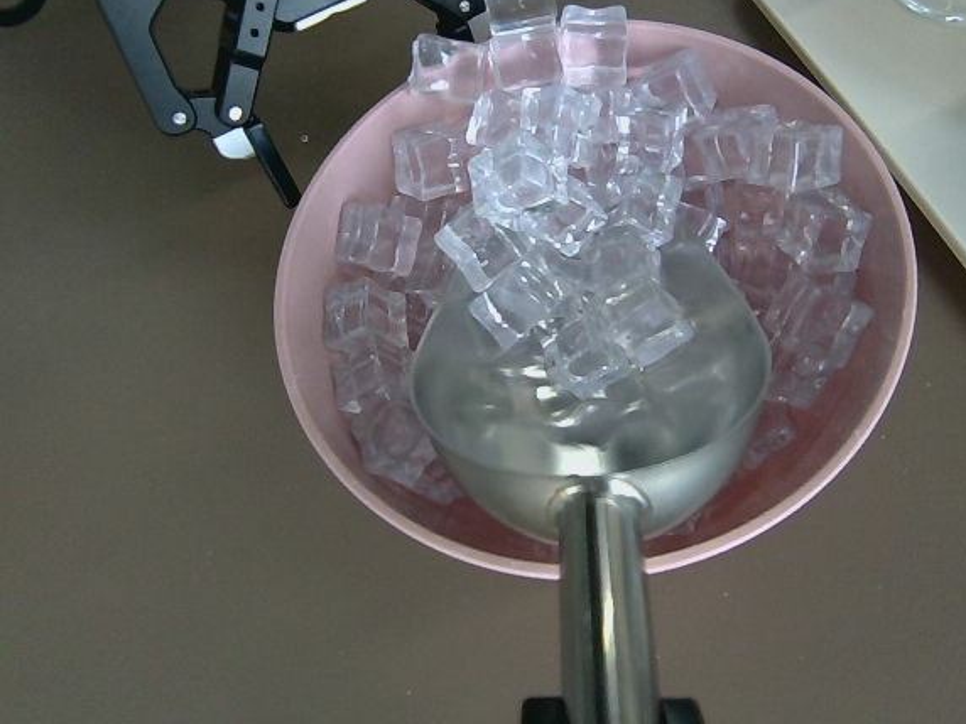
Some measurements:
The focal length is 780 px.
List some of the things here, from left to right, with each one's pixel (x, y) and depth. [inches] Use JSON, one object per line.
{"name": "pink bowl", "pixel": [358, 167], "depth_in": 11.3}
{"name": "clear ice cube", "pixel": [358, 309], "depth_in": 10.9}
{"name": "clear ice cube", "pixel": [372, 237], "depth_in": 11.1}
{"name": "clear ice cube", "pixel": [374, 372], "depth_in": 10.5}
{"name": "clear ice cube", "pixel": [431, 161], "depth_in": 10.8}
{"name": "clear ice cube", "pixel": [450, 70], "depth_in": 10.7}
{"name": "clear ice cube", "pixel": [480, 248], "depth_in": 8.0}
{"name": "clear ice cube", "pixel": [527, 58], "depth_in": 10.1}
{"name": "clear ice cube", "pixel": [529, 292], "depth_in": 7.2}
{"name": "clear ice cube", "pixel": [581, 358], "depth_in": 6.3}
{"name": "clear ice cube", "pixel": [591, 41], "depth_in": 10.1}
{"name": "clear ice cube", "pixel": [642, 318], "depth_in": 6.6}
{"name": "clear ice cube", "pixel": [678, 80], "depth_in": 10.6}
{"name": "clear ice cube", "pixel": [727, 144], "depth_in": 10.6}
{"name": "clear ice cube", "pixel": [804, 156], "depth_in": 10.2}
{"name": "clear ice cube", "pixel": [823, 230], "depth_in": 10.1}

